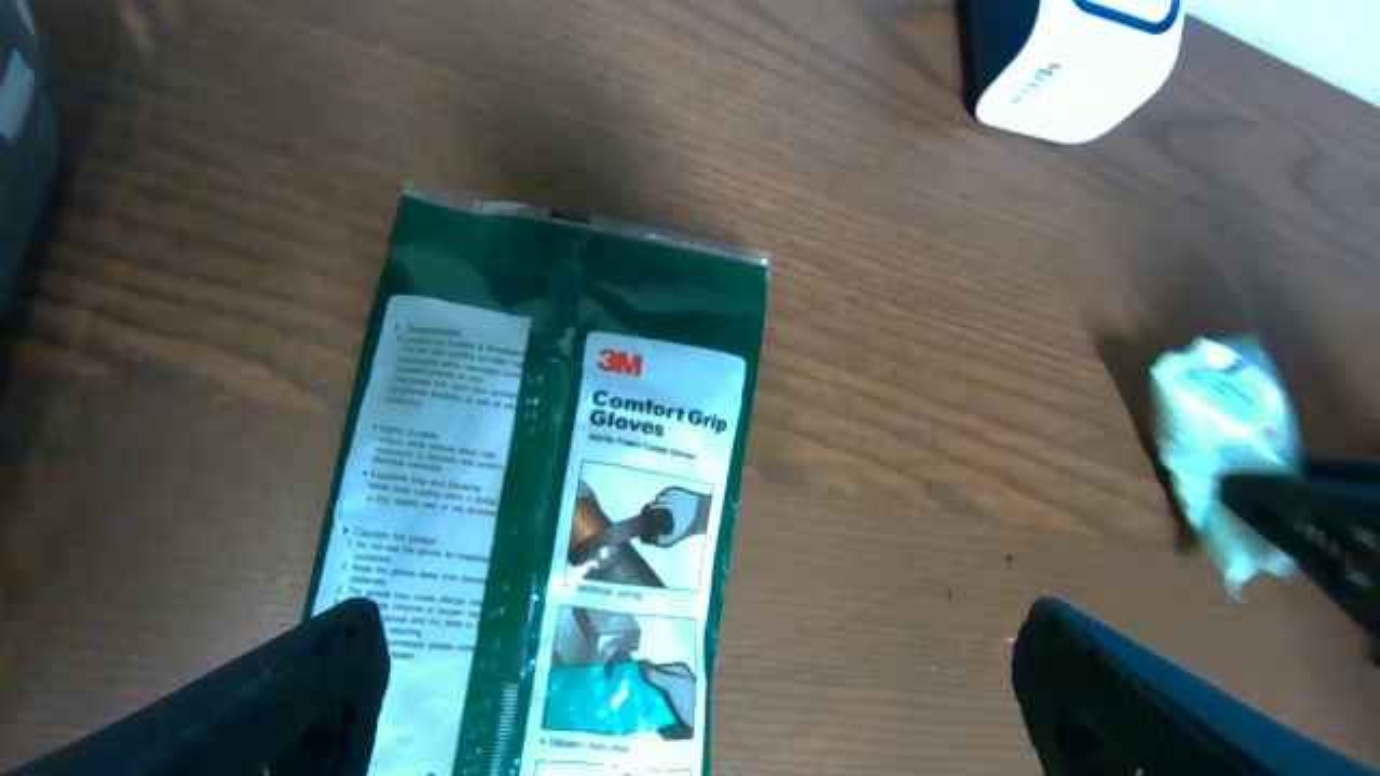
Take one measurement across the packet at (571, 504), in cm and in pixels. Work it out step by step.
True size ~ 13.3 cm
Opposite edges: (336, 473), (732, 526)
Size in pixels = sqrt((732 - 336)**2 + (526 - 473)**2) = 400 px
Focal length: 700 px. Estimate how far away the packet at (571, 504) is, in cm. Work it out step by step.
Depth = focal length * true size / size in pixels = 700 * 13.3 / 400 = 23.3 cm
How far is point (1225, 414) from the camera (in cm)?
33.4
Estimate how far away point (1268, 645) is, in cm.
36.9
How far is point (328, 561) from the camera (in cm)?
21.8
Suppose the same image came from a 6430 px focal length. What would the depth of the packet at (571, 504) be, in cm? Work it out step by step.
Depth = focal length * true size / size in pixels = 6430 * 13.3 / 400 = 213.8 cm
